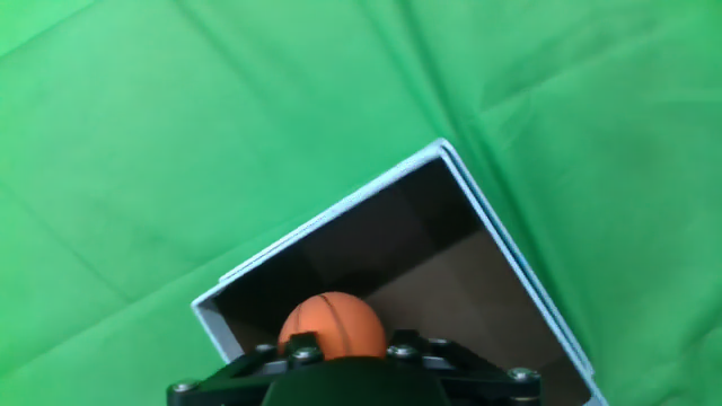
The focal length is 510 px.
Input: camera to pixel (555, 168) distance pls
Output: Around 30.2 cm.
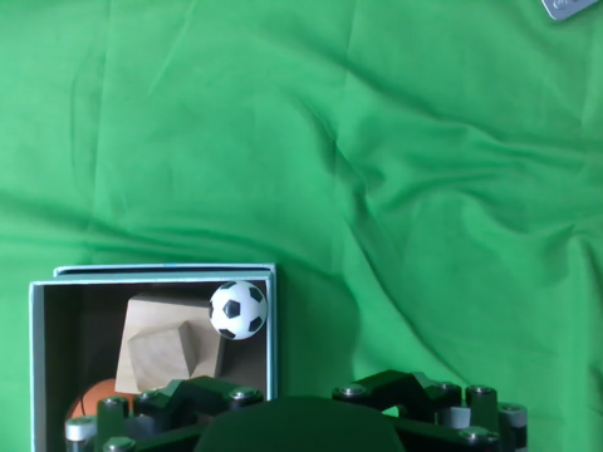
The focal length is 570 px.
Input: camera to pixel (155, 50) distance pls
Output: Around 42.1 cm.
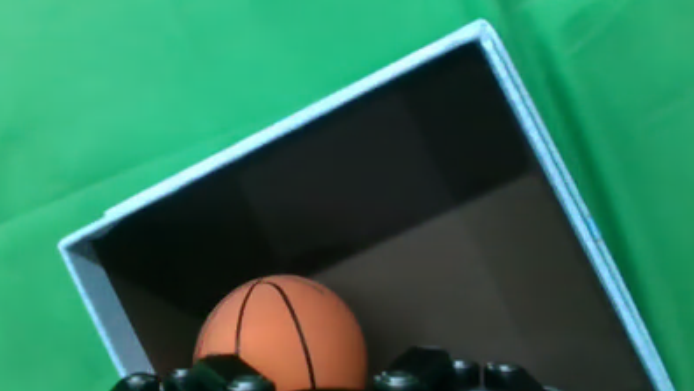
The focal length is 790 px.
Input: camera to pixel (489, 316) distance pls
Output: Around 30.6 cm.
